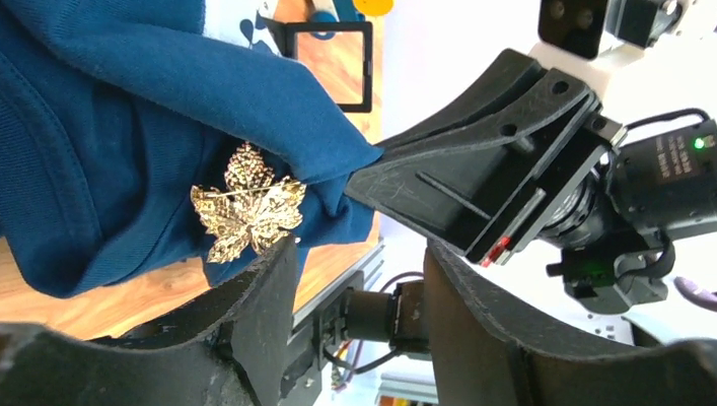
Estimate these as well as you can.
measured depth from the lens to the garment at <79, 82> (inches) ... 4.8
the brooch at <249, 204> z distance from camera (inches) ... 6.2
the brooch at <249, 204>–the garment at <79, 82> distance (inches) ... 2.5
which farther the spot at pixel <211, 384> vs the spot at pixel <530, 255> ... spot at pixel <530, 255>
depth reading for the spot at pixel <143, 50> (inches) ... 4.6
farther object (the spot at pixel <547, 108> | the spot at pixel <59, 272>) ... spot at pixel <547, 108>
